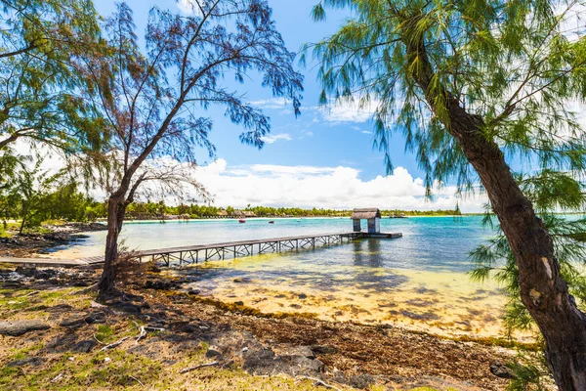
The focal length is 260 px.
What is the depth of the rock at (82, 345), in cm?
357.0
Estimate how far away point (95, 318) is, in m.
4.641
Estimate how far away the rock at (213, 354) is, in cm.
360.7
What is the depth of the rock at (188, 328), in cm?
468.4
